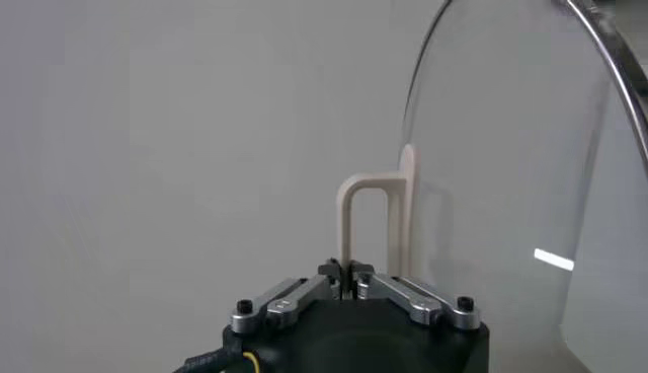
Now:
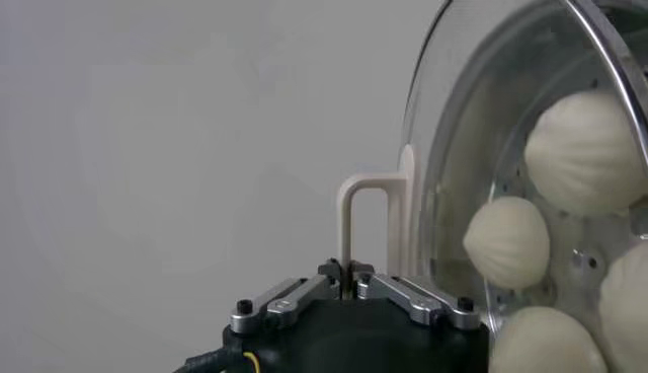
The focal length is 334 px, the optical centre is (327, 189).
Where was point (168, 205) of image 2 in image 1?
[224, 16]
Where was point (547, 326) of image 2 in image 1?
out of view
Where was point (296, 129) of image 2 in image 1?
out of view
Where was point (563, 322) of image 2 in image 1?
out of view
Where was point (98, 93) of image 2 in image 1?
out of view
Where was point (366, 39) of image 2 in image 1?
out of view
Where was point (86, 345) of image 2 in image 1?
[146, 176]
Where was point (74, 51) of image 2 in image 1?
out of view
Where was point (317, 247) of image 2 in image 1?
[384, 56]
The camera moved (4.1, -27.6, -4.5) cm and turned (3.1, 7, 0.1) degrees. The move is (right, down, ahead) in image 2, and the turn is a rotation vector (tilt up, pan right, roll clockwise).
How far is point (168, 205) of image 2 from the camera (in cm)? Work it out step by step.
Match in image 1: (224, 16)
Lens distortion: small
Without the rotation = (224, 16) rotated by (-3.1, -7, -0.1) degrees = (181, 31)
Shift in y = 31 − 205 = -174 px
Pixels from centre = 31 − 189 = -158 px
Depth = (focal length × move down − pixels from centre × move ahead) / shift = (334 × (-27.6) − (-158) × (-4.5)) / (-174) = (-9218.4 − 711) / (-174) = -9929.4 / (-174) = 57.1 cm
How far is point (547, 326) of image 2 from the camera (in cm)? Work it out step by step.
Match in image 1: out of view, so can't triangulate
Depth ≈ 21.8 cm
